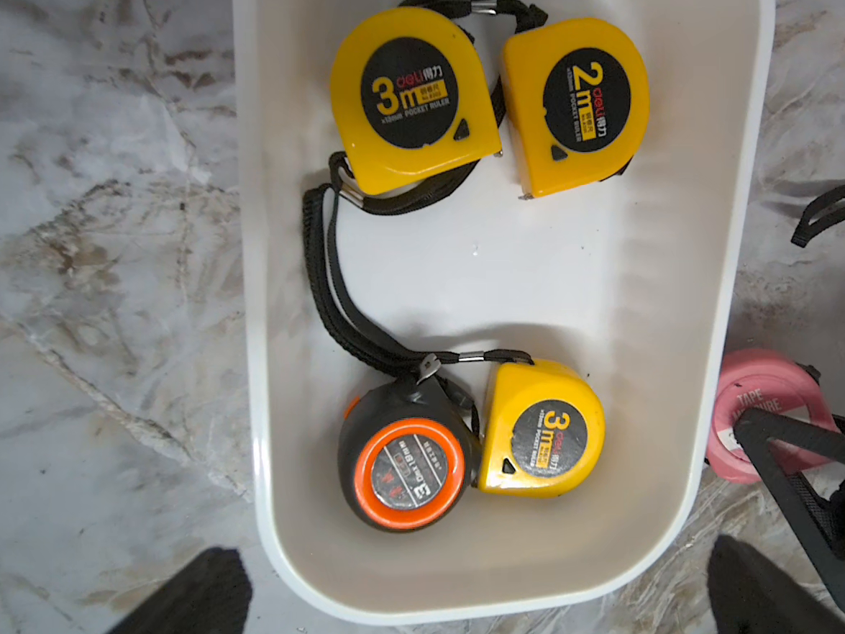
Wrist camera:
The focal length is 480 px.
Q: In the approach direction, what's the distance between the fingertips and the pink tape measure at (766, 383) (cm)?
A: The approach-axis offset between the TCP and the pink tape measure at (766, 383) is 13.6 cm.
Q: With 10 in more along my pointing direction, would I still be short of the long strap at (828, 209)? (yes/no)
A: no
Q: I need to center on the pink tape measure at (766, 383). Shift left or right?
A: To bring the tool in line with the pink tape measure at (766, 383), nudge it right.
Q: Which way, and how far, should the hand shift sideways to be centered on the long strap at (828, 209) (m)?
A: The sideways correction needed to align the end effector with the long strap at (828, 209) is 0.183 m right.
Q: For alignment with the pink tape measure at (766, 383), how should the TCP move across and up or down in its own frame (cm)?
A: To center the pink tape measure at (766, 383) on the tool axis, the gripper moves 14.5 cm right and 5.9 cm down.
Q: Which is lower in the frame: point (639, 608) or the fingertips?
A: In the frame, point (639, 608) appears lower than the fingertips.
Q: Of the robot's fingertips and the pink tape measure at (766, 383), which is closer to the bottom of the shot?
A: The robot's fingertips are nearer the bottom of the shot than the pink tape measure at (766, 383).
